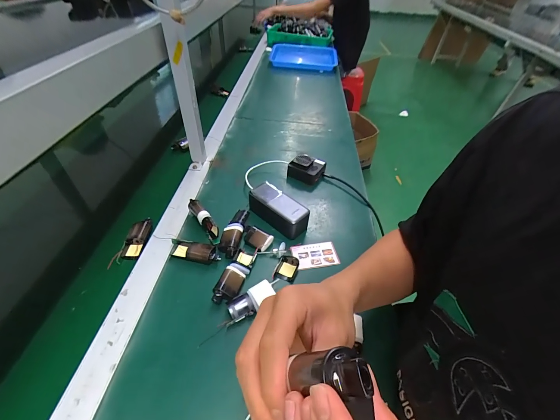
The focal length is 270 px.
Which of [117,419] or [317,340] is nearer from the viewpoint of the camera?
[317,340]

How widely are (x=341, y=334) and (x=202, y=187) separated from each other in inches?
20.11

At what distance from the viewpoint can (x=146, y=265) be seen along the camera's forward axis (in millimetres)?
470

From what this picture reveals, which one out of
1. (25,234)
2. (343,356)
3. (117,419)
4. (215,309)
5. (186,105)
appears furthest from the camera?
(25,234)

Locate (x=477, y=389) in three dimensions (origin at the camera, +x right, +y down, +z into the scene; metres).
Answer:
(0.160, 0.145, 0.215)

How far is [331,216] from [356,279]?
31.1 cm

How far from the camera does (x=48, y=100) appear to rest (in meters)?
0.672

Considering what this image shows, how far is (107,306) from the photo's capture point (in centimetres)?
63.2

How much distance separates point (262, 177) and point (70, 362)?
1.907ft

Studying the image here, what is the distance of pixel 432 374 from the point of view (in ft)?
0.855

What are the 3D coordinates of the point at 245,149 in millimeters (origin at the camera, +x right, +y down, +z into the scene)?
(-99, -171, 756)

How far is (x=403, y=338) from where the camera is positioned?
353 mm

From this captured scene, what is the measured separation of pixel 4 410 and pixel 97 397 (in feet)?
1.107

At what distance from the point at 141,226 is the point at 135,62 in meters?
0.363

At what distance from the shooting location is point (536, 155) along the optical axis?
0.717 feet

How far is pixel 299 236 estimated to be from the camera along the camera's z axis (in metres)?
0.536

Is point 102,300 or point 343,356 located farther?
point 102,300

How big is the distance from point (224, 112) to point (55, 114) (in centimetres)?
53.8

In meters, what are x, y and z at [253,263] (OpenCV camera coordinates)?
(-0.049, 0.097, 0.482)

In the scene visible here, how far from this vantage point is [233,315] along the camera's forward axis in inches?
15.93

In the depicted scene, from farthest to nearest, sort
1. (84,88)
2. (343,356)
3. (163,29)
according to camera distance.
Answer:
1. (84,88)
2. (163,29)
3. (343,356)

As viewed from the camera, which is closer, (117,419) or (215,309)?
(117,419)

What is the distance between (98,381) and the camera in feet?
1.134
